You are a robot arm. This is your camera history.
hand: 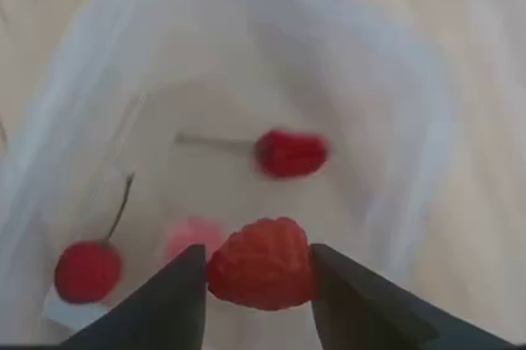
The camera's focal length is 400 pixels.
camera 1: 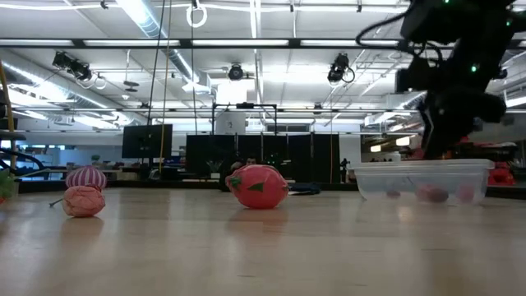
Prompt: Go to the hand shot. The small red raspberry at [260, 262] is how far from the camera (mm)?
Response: 95

